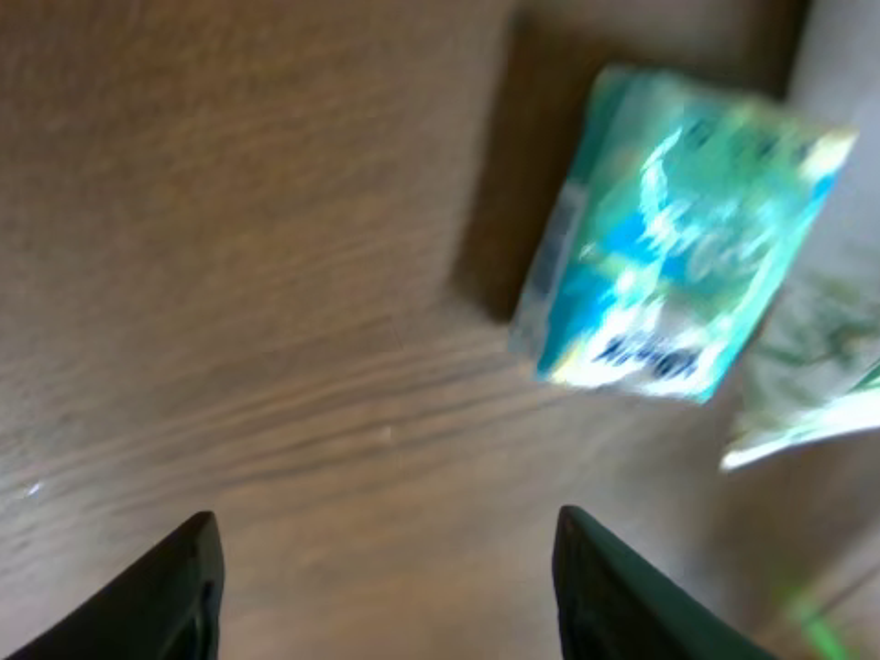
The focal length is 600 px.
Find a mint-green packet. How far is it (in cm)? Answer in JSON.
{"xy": [703, 171], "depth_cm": 12.5}
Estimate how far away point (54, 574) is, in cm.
18.9
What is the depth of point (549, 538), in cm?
22.7
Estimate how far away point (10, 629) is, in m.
0.20
